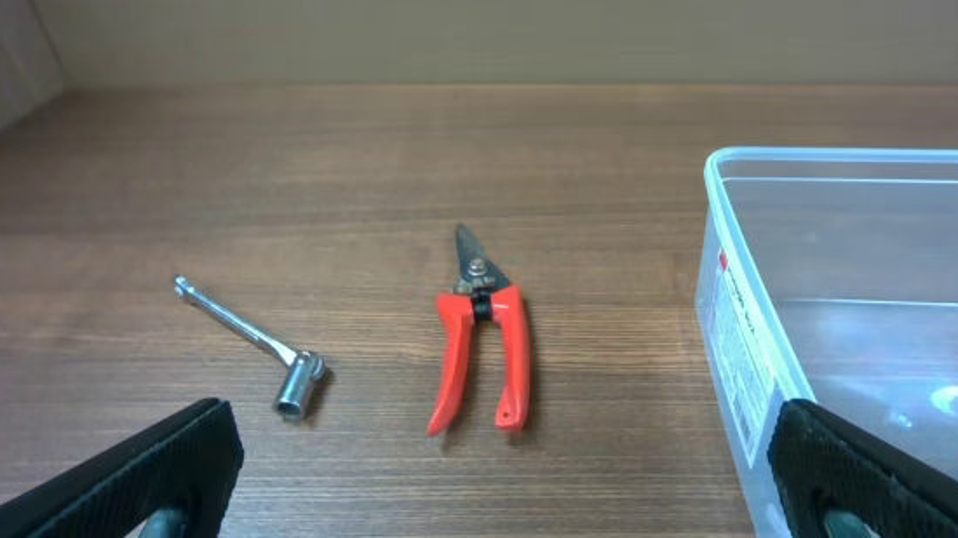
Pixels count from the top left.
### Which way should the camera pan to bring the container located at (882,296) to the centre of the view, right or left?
Right.

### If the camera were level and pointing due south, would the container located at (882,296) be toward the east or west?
West.

